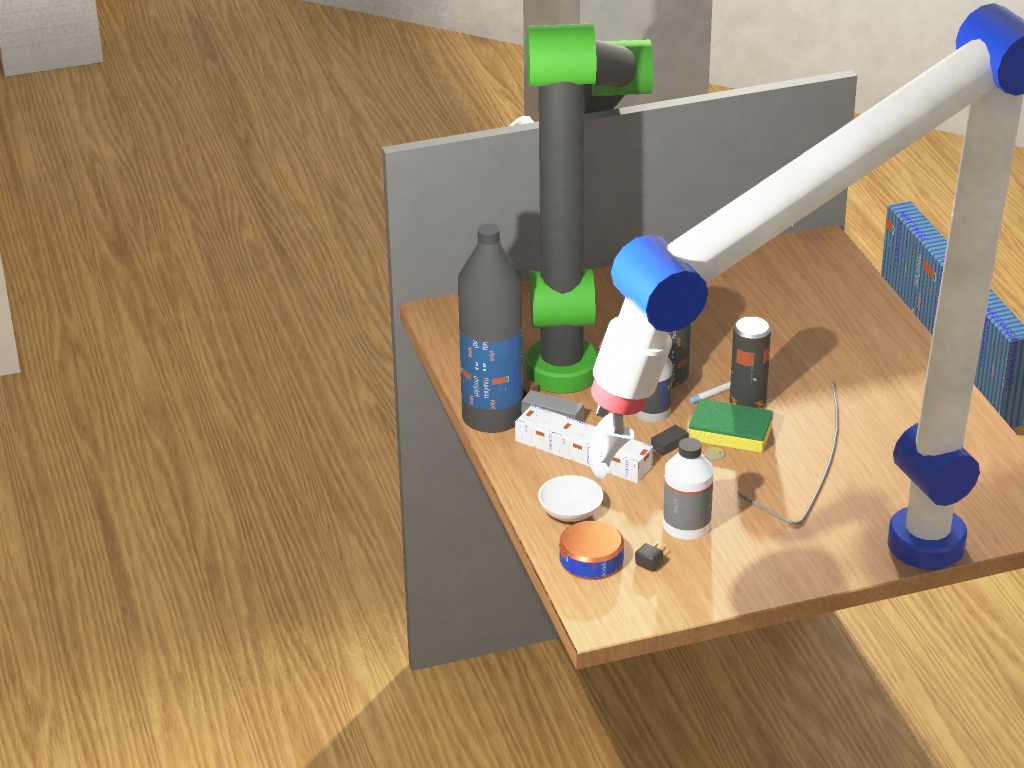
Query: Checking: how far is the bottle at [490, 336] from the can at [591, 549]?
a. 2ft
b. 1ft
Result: b.
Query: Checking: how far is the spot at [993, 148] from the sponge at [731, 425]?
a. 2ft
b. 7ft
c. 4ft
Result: a.
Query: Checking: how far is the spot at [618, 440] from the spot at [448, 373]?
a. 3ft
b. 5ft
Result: a.
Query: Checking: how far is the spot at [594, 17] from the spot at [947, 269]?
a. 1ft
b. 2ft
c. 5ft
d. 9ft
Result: c.
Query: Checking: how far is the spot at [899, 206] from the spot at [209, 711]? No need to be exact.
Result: 6ft
